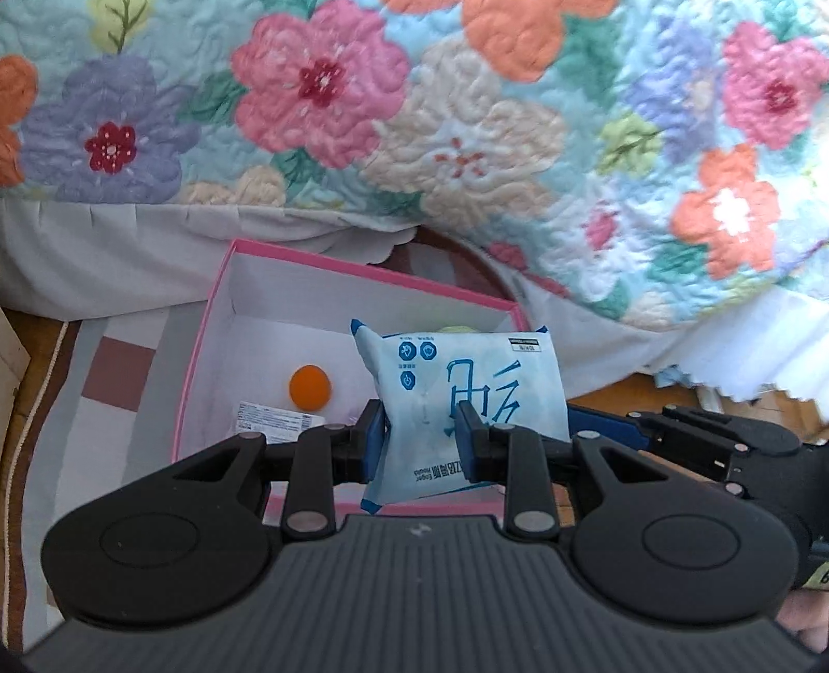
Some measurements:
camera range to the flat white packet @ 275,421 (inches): 12.0
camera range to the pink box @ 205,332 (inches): 9.7
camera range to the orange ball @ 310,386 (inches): 12.8
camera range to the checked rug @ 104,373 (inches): 10.8
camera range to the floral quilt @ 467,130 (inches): 10.1
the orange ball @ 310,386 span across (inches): 1.5
